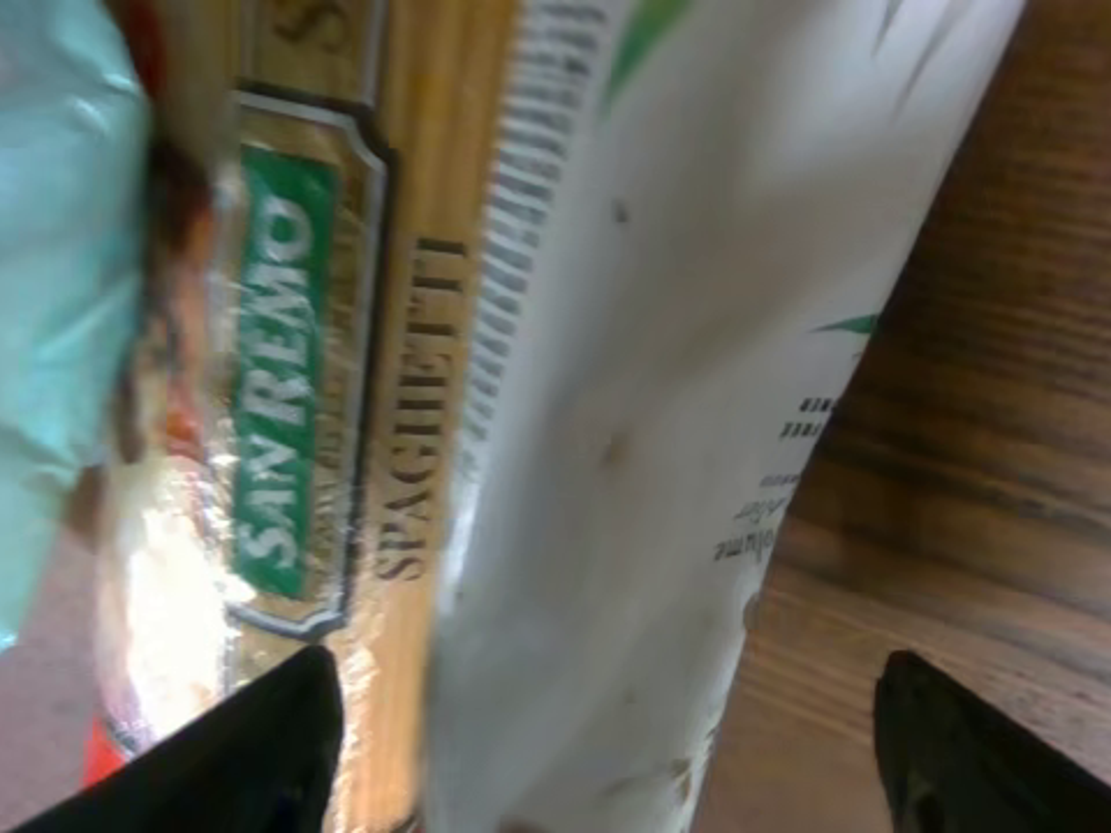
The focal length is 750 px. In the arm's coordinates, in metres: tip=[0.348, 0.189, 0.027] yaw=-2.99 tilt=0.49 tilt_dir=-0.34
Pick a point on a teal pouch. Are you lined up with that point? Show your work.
Teal pouch: at (5, 93)
Where the gripper would land: (602, 689)
Error right in the picture ≈ -0.065 m
Error up in the picture ≈ 0.072 m
Picture right, in the arm's axes = (cos(yaw), sin(yaw)) = (cos(-2.99), sin(-2.99)) = (-0.989, -0.151)
Picture up, in the arm's axes = (-sin(yaw), cos(yaw)) = (0.151, -0.989)
Move = error right × picture right + error up × picture up = -0.065 × (-0.989, -0.151) + 0.072 × (0.151, -0.989) = (0.075, -0.061) m
New position = tip + move = (0.348, 0.189) + (0.075, -0.061) = (0.423, 0.128) m
Length of the move = √(0.075² + (-0.061)²) = 0.097 m
Lined up (within 0.02 m)? 0.097 ≥ 0.02, so no
